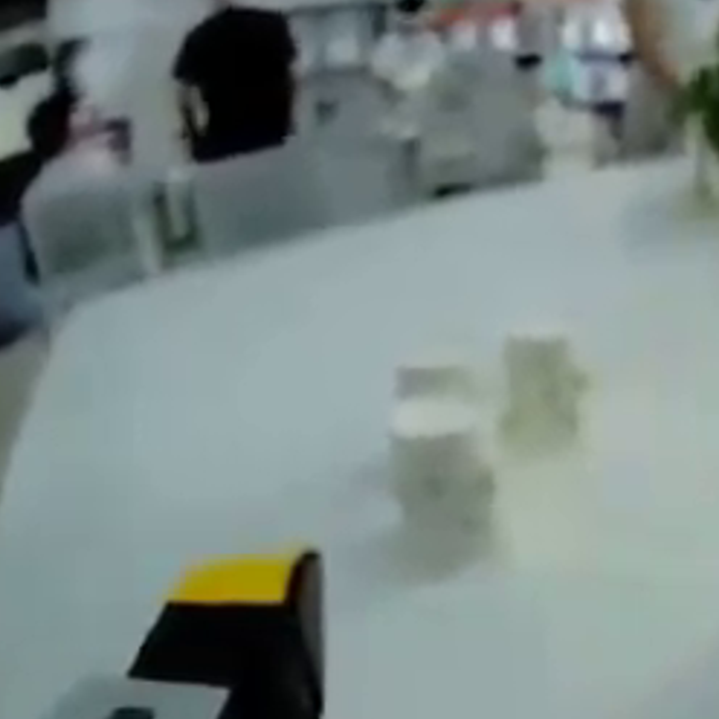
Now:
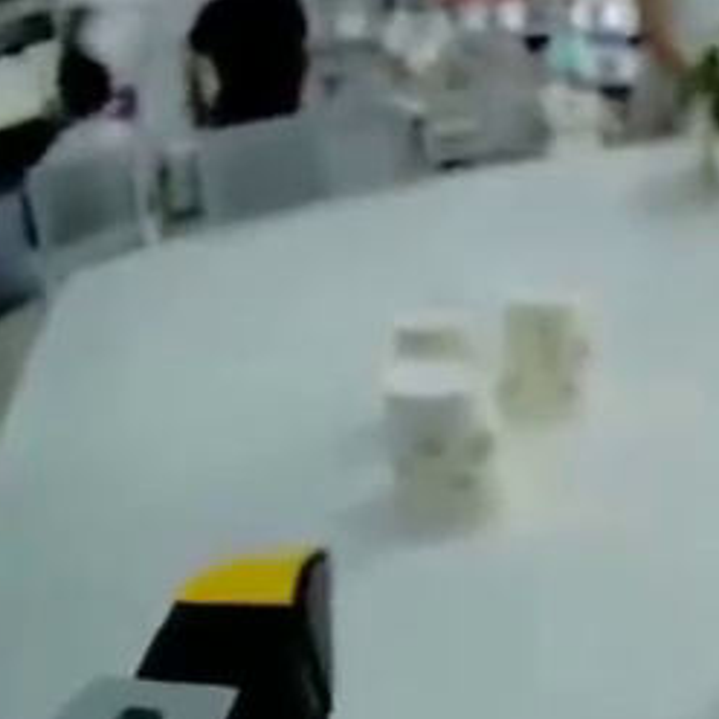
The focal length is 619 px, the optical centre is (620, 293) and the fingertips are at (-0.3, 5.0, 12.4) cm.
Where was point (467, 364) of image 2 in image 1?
[468, 401]
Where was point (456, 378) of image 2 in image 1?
[458, 416]
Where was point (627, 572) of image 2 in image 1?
[631, 600]
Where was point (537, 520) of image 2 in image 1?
[540, 549]
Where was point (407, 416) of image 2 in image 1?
[412, 456]
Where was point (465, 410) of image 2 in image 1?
[468, 448]
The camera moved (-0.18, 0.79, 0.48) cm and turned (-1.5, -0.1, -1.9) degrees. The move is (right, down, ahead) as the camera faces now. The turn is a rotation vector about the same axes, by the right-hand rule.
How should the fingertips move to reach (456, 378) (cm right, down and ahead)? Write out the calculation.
Match in image 1: (458, 416)
Lens distortion: too large to triangulate
Depth by eye ≈ 30.5 cm
Right of the camera ≈ -8.3 cm
Down from the camera ≈ 4.3 cm
From the fingertips = (right, down, depth) − fingertips = (-8.3, 4.3, 30.5) − (-0.3, 5.0, 12.4) = (-8.0, -0.7, 18.1) cm
Is that point where the fingertips would close? no
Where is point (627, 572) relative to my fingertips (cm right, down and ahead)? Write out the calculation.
Match in image 1: (631, 600)
Lens distortion: too large to triangulate
Depth by eye ≈ 28.6 cm
Right of the camera ≈ 0.4 cm
Down from the camera ≈ 13.9 cm
From the fingertips = (right, down, depth) − fingertips = (0.4, 13.9, 28.6) − (-0.3, 5.0, 12.4) = (0.7, 8.9, 16.2) cm
Is that point where the fingertips would close? no
